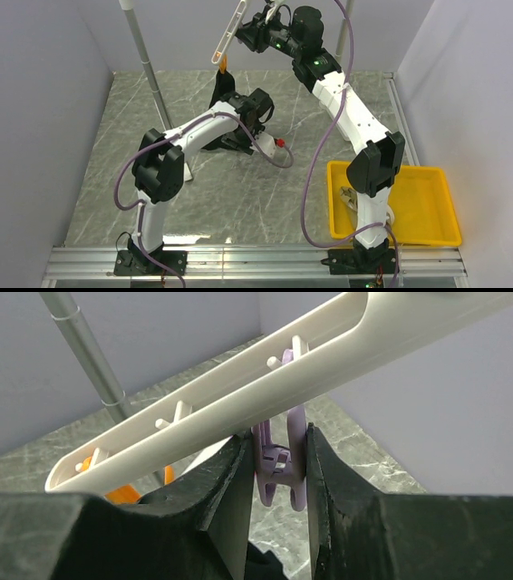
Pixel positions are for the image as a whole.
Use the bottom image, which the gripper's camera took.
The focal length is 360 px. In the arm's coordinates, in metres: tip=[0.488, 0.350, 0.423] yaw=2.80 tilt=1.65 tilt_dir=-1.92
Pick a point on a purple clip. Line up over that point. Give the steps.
Purple clip: at (287, 468)
Spot straight below the gripper: (280, 434)
Offset right in the image ~ 0.002 m
Offset up in the image ~ -0.015 m
Image right, in the arm's axes = (cos(yaw), sin(yaw)) = (cos(2.80), sin(2.80)) = (-0.942, 0.335)
Image up, in the arm's axes = (-sin(yaw), cos(yaw)) = (-0.335, -0.942)
Move = offset right * image right + offset up * image up = 0.002 * (-0.942, 0.335) + (-0.015) * (-0.335, -0.942) = (0.003, 0.015) m
Target = tip + move = (0.488, 0.350) + (0.003, 0.015) = (0.491, 0.365) m
Length of the move = sqrt(0.003**2 + 0.015**2) = 0.015 m
Lined up already (within 0.02 m)? 0.015 < 0.02, so yes
